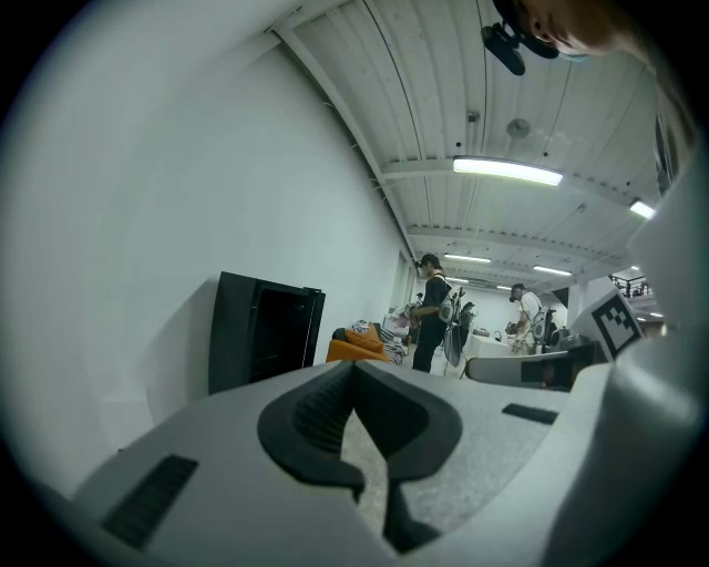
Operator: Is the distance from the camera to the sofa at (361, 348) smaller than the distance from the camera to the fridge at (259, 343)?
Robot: No
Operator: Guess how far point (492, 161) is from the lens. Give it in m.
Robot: 1.061 m
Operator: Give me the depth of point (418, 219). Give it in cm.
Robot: 319.8 cm
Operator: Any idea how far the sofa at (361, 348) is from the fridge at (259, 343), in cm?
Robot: 105.6 cm
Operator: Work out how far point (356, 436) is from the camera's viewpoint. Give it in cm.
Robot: 103.5 cm
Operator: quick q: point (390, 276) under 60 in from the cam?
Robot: No
